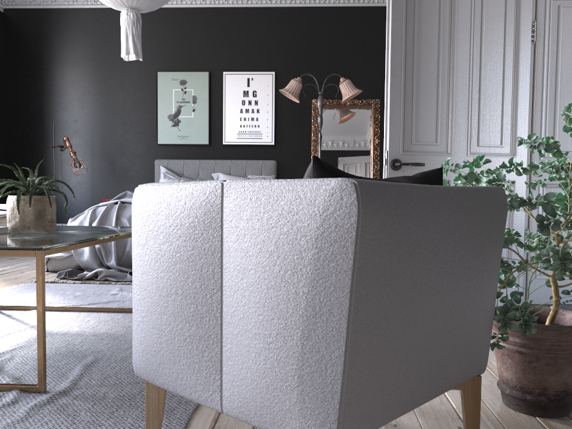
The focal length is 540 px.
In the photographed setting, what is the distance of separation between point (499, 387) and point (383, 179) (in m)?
1.06

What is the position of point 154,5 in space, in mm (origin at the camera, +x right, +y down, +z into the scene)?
(-1051, -1666, 4344)

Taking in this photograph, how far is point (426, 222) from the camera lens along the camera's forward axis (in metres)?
1.16

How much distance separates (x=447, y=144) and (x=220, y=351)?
2.83 metres

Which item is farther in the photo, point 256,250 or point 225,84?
point 225,84

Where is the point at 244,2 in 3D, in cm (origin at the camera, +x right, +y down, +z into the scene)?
(-60, -307, 788)

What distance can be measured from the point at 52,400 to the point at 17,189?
23.2 ft

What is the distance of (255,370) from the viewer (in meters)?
1.17

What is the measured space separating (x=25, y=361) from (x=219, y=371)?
5.23 ft

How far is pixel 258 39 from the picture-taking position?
791 cm

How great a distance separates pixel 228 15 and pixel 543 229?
7.28 metres

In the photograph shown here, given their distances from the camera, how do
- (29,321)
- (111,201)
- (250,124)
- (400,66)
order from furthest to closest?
1. (250,124)
2. (111,201)
3. (400,66)
4. (29,321)

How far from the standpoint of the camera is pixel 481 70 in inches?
145

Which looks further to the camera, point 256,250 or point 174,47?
point 174,47

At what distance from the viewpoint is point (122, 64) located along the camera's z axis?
8.04 m

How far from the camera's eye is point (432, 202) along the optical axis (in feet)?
3.90

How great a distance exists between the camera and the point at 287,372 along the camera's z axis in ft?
3.61

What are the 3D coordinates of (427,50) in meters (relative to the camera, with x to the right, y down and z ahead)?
(0.95, -1.10, 3.62)

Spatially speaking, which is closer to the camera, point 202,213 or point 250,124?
point 202,213

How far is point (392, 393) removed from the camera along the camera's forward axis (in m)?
1.15

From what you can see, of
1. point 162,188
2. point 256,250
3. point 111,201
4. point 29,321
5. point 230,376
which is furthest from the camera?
point 111,201

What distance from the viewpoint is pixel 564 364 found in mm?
1827

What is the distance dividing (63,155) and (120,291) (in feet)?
15.6
